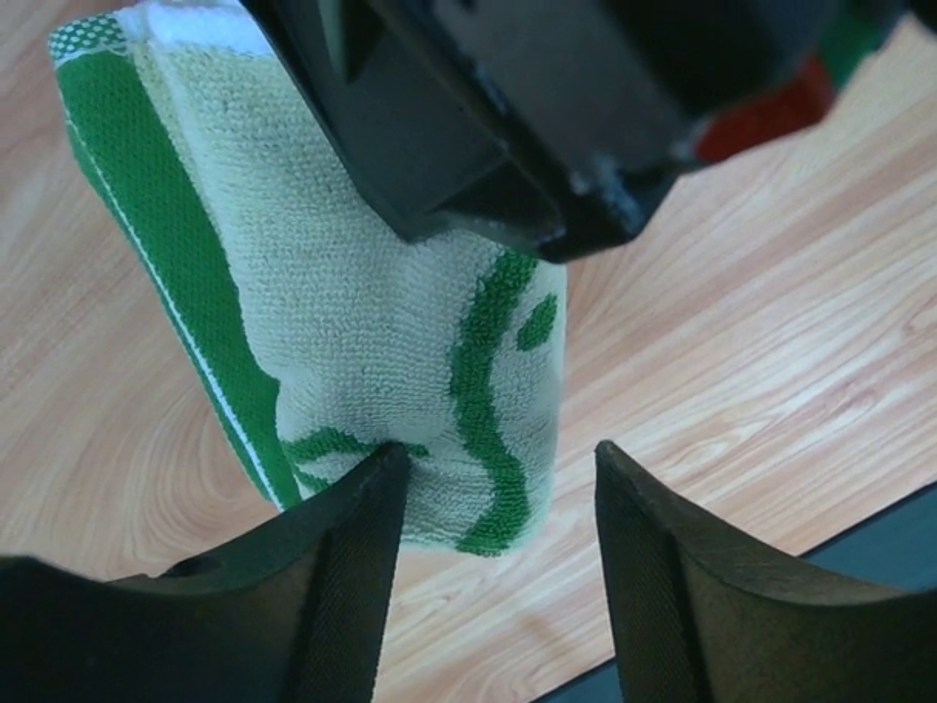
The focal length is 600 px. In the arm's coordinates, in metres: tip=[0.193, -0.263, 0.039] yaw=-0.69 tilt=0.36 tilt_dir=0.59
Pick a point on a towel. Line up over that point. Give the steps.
Towel: pixel (336, 339)
Spot straight below the gripper: (498, 457)
Offset right in the image ≈ -0.032 m
Offset up in the image ≈ 0.039 m
Image right, in the arm's axes = (cos(yaw), sin(yaw)) = (cos(-0.69), sin(-0.69)) = (0.771, -0.637)
Image up, in the arm's axes = (-sin(yaw), cos(yaw)) = (0.637, 0.771)
Move = offset right · image right + offset up · image up = -0.032 · (0.771, -0.637) + 0.039 · (0.637, 0.771) = (0.000, 0.050) m
New position = tip + move = (0.193, -0.263) + (0.000, 0.050) = (0.193, -0.213) m
Distance to move = √(0.000² + 0.050²) = 0.050 m
Lined up to begin with (within 0.02 m)? 0.050 ≥ 0.02, so no
